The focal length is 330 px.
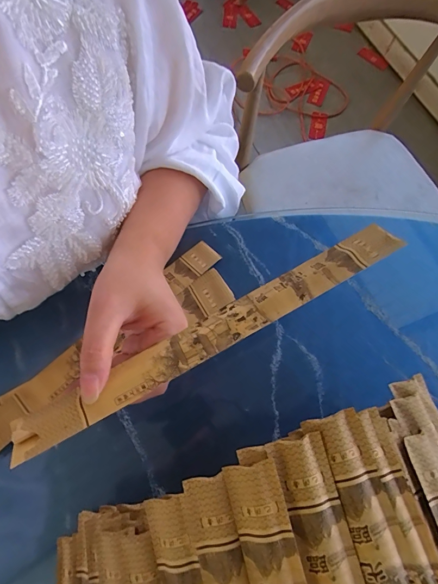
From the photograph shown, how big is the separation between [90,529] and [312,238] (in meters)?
0.312

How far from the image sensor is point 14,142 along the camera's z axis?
0.625 ft

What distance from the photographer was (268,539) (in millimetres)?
154

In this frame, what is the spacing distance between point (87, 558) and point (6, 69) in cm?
27.2

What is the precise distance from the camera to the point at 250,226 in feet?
1.206

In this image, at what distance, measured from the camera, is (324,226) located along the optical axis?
14.56 inches

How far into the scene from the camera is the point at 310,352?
1.045 feet

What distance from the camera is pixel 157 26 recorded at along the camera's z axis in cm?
23.0

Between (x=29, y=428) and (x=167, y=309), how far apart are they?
104 millimetres

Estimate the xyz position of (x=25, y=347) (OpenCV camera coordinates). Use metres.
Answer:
(-0.179, 0.051, 0.305)

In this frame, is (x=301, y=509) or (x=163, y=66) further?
(x=163, y=66)

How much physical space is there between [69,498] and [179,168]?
19.74 inches

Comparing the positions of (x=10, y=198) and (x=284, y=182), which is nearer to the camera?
(x=10, y=198)

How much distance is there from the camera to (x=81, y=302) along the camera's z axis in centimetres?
32.3

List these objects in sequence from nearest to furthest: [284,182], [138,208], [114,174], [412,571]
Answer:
[412,571], [114,174], [138,208], [284,182]

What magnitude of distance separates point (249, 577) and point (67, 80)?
11.00 inches

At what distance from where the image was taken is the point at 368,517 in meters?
0.155

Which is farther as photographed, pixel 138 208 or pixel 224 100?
pixel 224 100

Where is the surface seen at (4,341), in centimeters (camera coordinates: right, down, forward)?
(-19.8, 4.6, 30.5)

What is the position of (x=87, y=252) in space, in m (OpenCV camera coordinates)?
(-0.104, -0.032, 0.263)

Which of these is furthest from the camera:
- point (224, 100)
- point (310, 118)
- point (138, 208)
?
point (310, 118)

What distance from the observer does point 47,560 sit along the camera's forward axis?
18.16 inches

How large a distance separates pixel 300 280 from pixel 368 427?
89 millimetres
